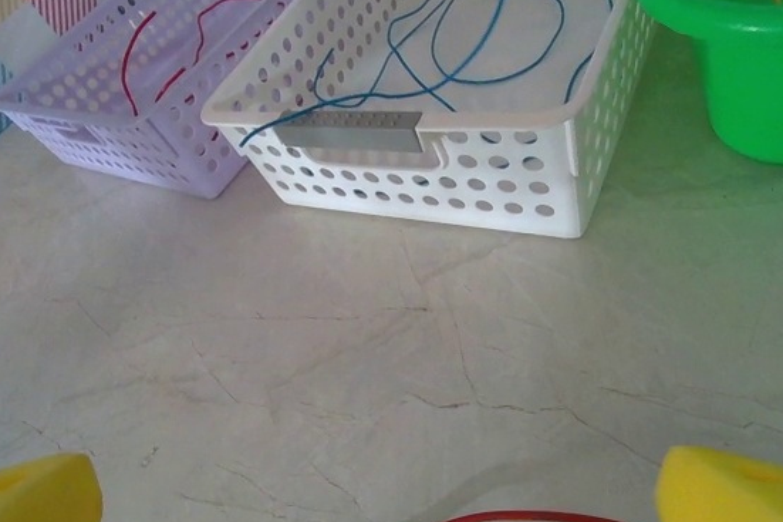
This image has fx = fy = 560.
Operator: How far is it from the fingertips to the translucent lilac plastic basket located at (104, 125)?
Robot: about 34 cm
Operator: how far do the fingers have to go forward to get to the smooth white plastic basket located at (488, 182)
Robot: about 18 cm
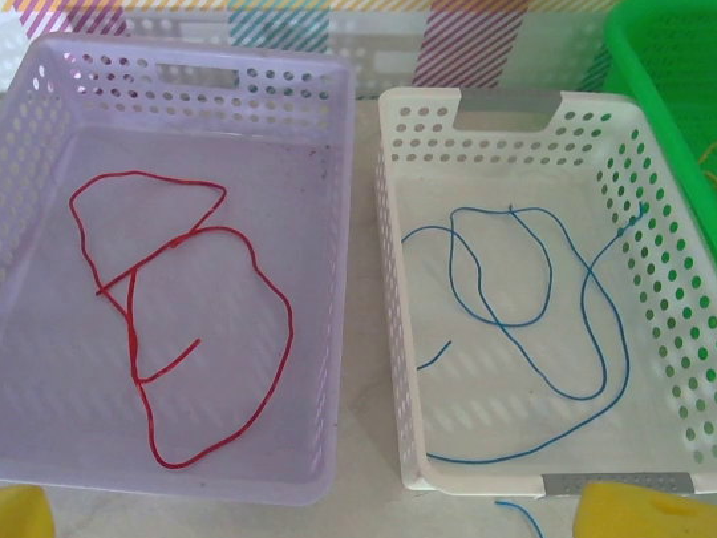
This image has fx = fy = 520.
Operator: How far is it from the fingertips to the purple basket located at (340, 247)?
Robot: about 25 cm
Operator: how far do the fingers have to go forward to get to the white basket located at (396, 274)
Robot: about 23 cm
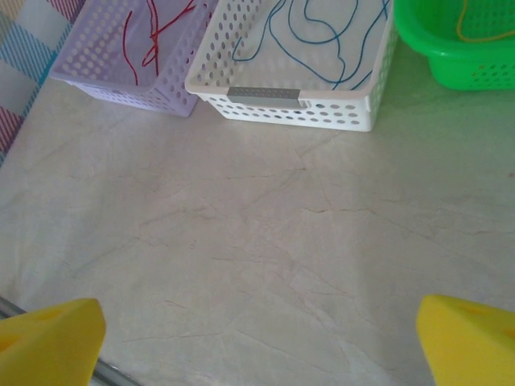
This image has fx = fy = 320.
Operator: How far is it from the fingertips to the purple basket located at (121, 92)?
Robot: about 41 cm
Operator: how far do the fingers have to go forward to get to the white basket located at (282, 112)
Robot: about 28 cm
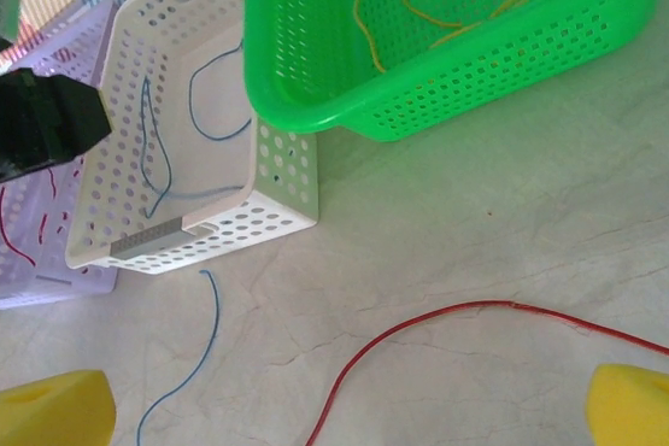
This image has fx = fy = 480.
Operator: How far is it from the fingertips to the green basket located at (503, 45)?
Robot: about 18 cm
